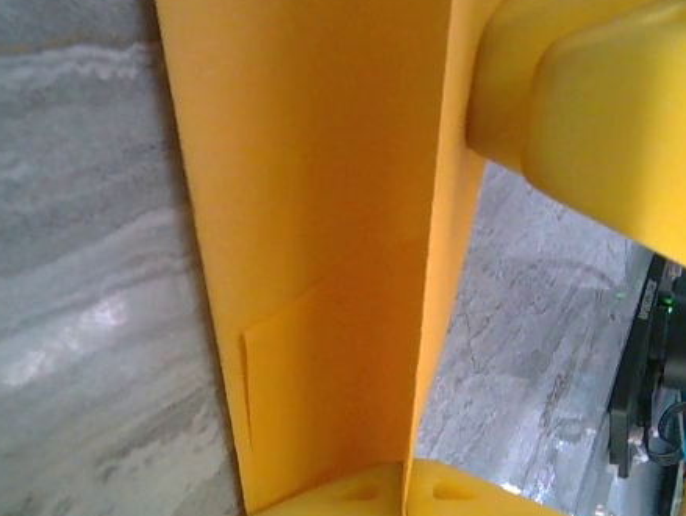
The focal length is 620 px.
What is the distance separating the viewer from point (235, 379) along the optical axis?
7.2cm

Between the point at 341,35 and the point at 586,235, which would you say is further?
the point at 586,235

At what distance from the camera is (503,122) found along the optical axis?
0.069m

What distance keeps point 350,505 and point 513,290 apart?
0.100 metres

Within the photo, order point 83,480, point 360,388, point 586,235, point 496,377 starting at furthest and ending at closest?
point 586,235 > point 496,377 > point 360,388 > point 83,480

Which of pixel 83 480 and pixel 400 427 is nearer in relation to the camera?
pixel 83 480

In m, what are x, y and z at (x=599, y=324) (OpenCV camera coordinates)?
(0.119, 0.031, 0.277)

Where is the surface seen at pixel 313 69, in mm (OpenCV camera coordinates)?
(-3, -20, 65)

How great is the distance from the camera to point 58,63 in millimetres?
53

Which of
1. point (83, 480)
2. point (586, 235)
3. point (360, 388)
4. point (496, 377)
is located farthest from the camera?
point (586, 235)

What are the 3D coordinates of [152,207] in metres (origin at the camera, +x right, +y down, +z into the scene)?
(-0.019, -0.005, 0.063)

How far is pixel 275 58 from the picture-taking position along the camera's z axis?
64 mm

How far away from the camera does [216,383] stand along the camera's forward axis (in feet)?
0.238

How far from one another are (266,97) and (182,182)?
1.2 centimetres

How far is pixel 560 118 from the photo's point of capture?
0.194ft

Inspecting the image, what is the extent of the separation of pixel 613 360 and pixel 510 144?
0.289 metres

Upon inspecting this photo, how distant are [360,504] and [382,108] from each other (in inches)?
1.87

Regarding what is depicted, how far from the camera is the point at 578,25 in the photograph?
0.067 meters

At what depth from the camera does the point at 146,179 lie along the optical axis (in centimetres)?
6.2

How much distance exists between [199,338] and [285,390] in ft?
0.044

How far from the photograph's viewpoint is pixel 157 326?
6.5cm
